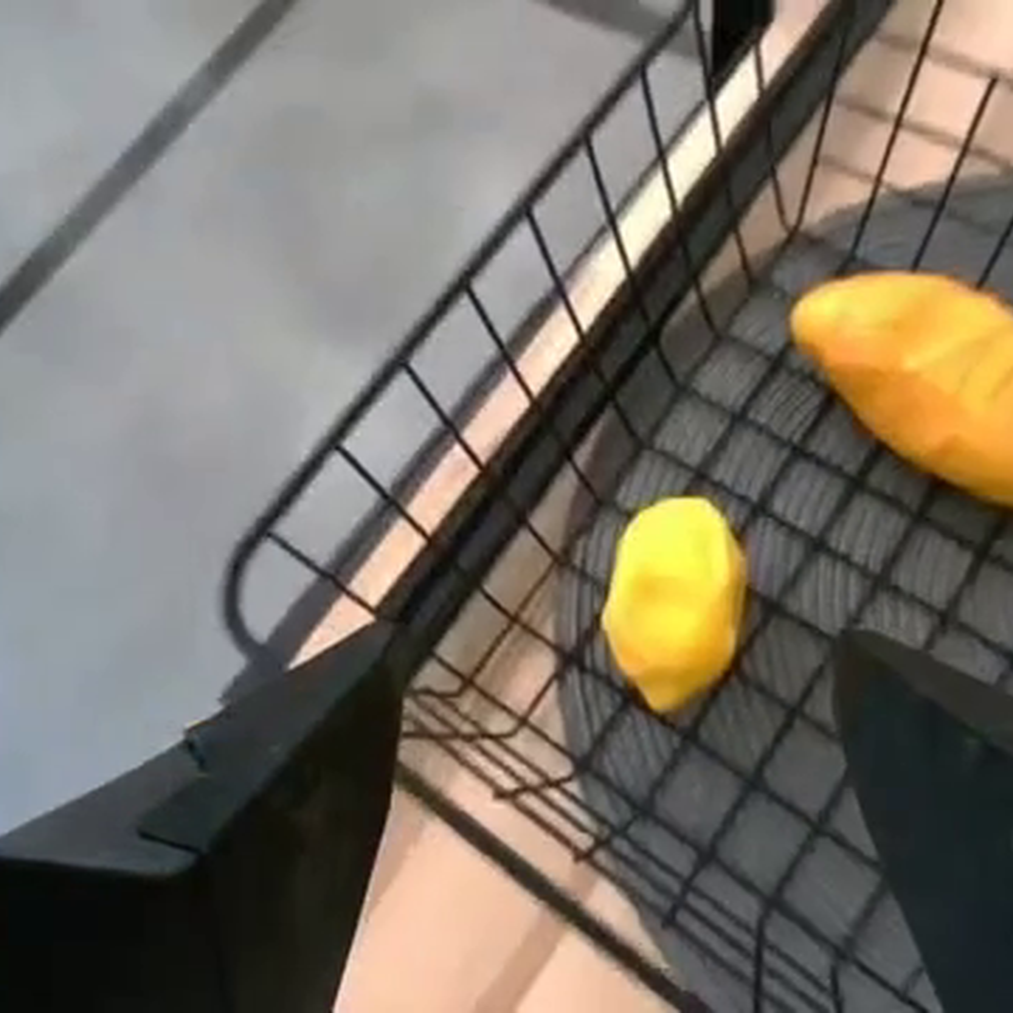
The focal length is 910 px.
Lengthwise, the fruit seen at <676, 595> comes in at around 0.069 m.
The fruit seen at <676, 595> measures 0.044 m across.
